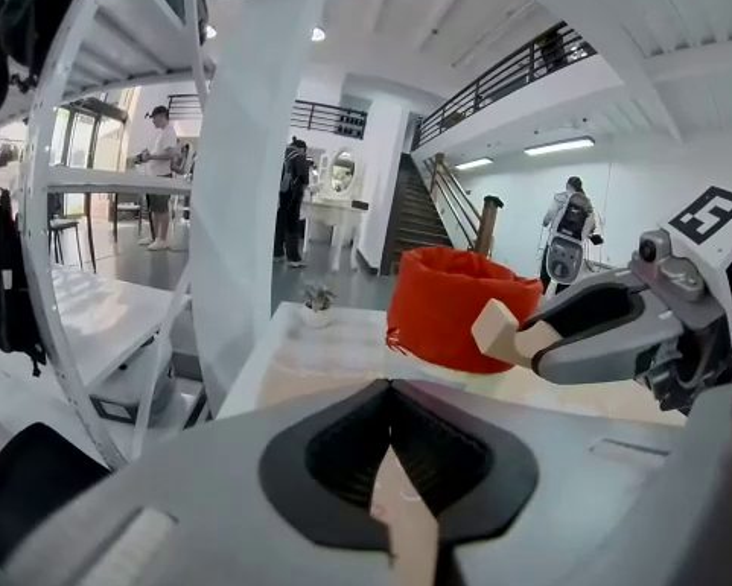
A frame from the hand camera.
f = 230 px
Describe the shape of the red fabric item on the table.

The red fabric item is roughly cylindrical, with an open top.

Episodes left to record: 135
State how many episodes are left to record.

There are 135 episodes left to record.

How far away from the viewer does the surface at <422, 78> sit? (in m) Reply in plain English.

Maybe 4.12 meters.

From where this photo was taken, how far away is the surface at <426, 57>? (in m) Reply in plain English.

It's 3.76 meters away.

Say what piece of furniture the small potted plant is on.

The small potted plant is on a white table.

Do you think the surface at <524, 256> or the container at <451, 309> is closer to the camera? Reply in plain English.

The closer one is the container at <451, 309>.

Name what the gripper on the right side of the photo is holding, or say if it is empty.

The gripper on the right is holding a light-coloured, wooden-looking block.

